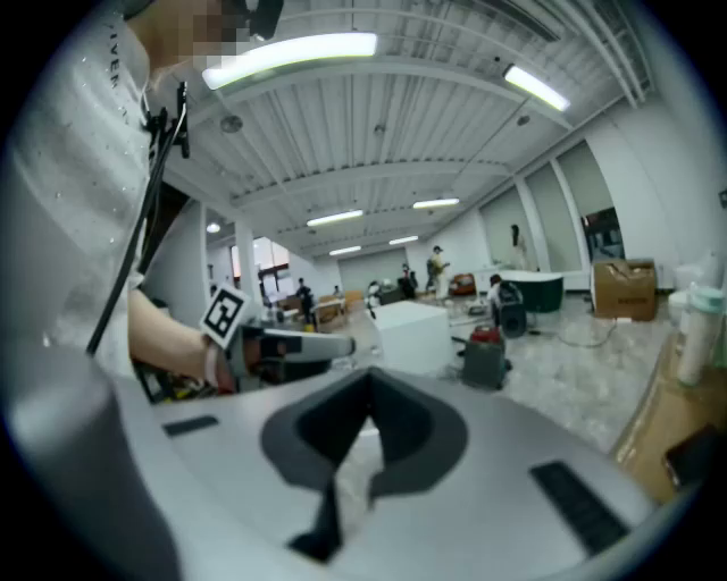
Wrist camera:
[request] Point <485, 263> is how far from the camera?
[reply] 460.0 cm
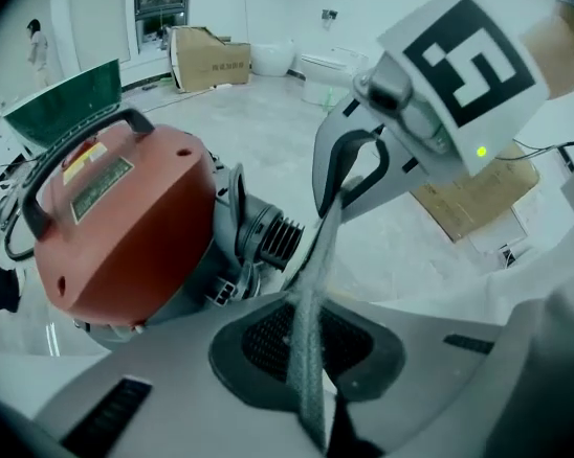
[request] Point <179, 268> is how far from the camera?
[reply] 10.9 cm
